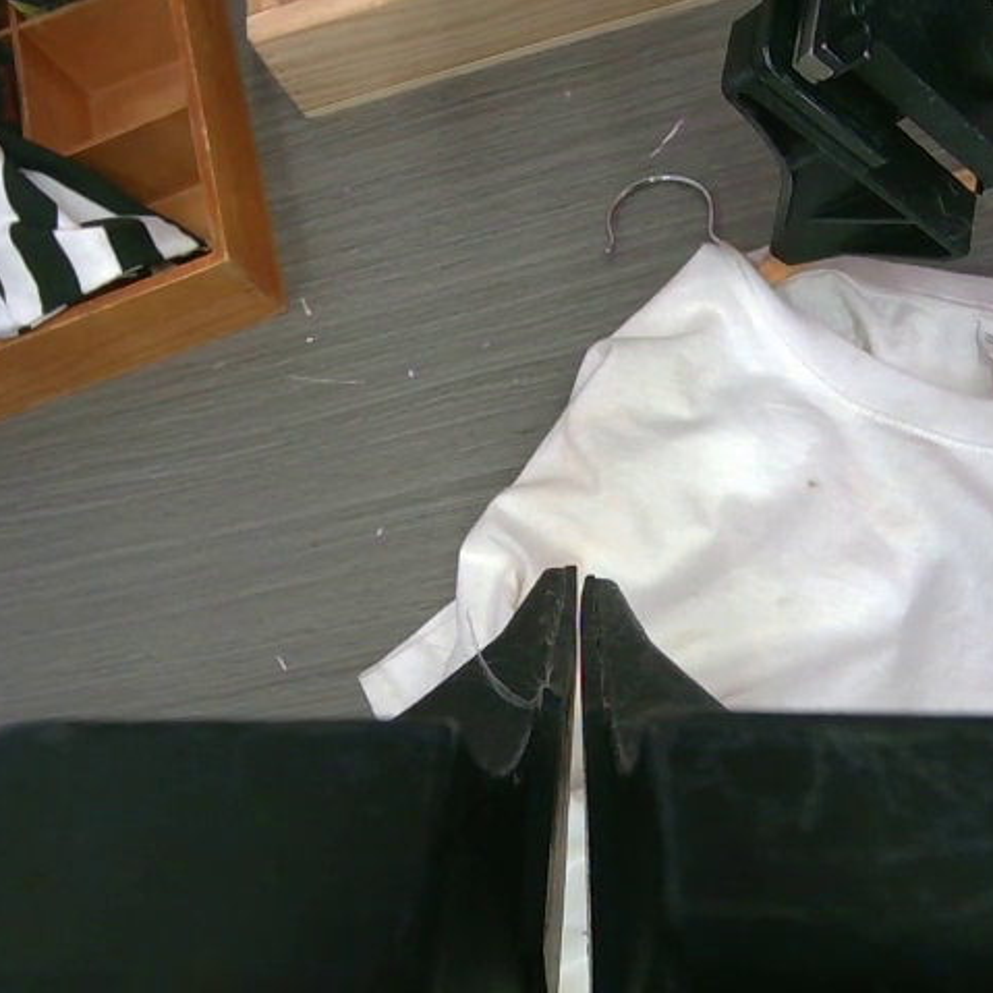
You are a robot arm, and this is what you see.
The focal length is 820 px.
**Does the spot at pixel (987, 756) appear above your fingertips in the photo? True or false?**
False.

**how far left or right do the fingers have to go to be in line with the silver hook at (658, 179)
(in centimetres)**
3 cm to the right.

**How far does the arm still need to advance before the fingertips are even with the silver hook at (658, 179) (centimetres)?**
26 cm.

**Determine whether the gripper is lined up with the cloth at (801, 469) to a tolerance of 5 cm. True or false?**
False.

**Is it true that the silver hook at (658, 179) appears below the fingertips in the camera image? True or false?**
False.

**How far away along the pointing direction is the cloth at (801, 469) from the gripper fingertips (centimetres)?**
11 cm.

